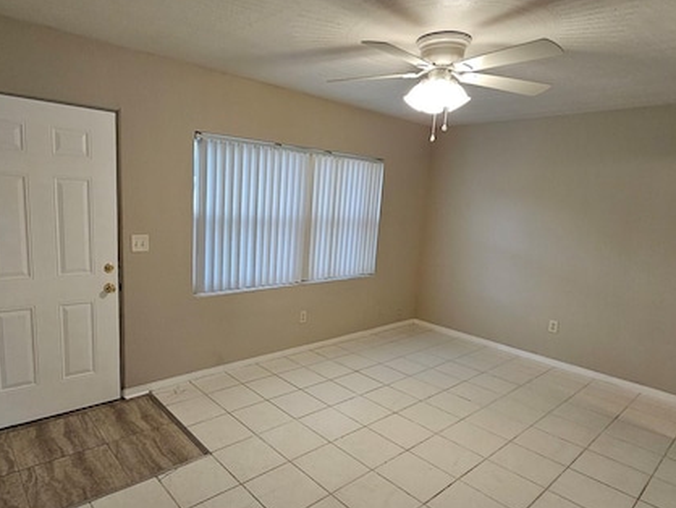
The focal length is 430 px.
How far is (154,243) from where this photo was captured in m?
2.90

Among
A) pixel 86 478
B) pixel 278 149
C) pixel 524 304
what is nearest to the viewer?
pixel 86 478

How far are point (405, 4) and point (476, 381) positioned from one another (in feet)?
9.75

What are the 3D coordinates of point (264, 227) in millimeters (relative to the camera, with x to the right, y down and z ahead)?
(-654, -223, 3609)

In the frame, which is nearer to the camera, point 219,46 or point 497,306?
point 219,46

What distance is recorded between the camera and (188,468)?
7.29 ft

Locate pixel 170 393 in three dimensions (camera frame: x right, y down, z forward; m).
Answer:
(-1.25, 1.04, 3.00)

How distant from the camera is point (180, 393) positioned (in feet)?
9.89

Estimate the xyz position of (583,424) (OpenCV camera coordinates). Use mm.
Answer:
(1696, 1211, 3194)

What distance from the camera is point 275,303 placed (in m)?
3.80

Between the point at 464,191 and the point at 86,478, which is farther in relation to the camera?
the point at 464,191

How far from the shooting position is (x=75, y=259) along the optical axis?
253 cm

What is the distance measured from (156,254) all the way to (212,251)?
48 cm

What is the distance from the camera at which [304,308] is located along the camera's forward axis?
4079 mm

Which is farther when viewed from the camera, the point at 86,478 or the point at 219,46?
the point at 219,46

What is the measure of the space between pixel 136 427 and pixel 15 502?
2.48 feet

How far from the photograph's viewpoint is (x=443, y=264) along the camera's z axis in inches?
200

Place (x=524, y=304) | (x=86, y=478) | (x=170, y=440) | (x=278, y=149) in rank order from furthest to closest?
(x=524, y=304) > (x=278, y=149) > (x=170, y=440) > (x=86, y=478)

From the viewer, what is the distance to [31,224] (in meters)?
2.34

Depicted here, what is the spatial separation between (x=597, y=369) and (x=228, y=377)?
128 inches

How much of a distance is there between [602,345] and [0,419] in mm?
4665

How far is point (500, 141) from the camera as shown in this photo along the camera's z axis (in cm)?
459

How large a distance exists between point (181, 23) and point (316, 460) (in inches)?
99.3
